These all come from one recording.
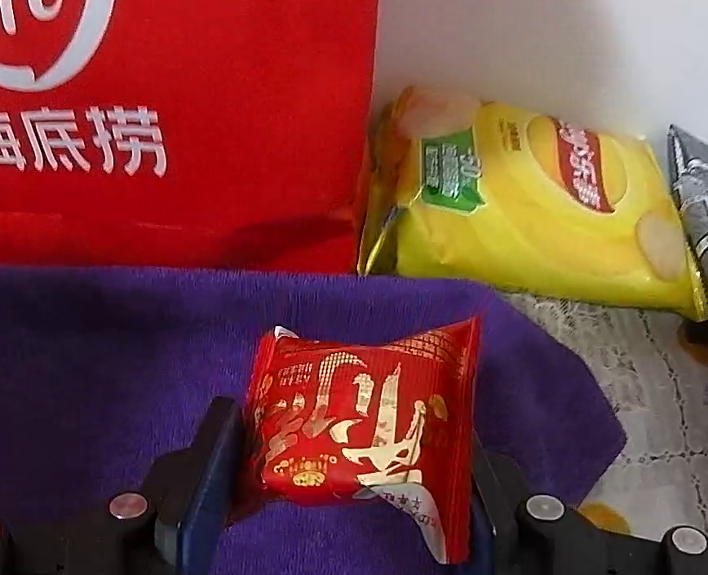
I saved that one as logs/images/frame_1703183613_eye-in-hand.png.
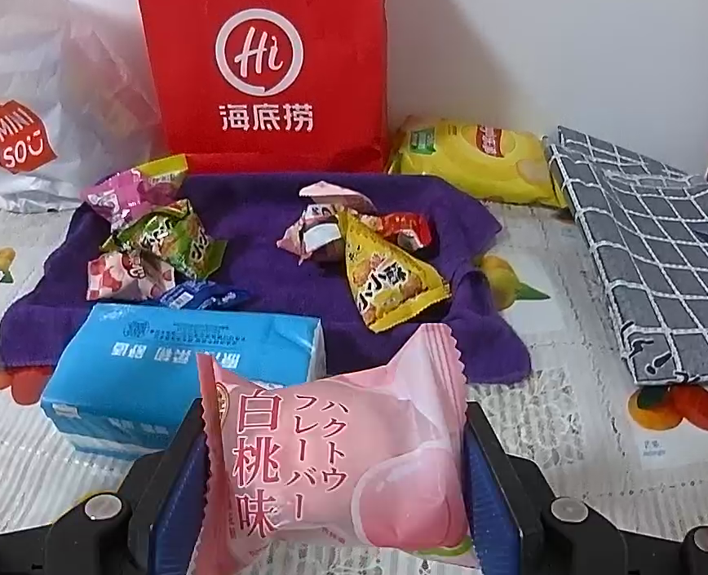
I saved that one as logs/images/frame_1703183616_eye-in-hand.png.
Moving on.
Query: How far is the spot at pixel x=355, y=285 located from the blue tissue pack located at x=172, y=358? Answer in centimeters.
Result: 12.8 cm.
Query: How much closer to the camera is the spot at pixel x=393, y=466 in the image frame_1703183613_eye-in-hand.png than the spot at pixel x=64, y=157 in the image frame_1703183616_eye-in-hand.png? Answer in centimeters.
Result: 37.0 cm.
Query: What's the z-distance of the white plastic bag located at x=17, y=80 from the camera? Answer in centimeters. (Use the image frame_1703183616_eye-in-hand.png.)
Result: 38.2 cm.
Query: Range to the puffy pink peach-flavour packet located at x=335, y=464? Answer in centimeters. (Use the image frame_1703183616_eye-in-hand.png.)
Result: 9.4 cm.
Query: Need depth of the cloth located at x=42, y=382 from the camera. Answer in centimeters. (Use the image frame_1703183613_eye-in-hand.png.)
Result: 18.3 cm.
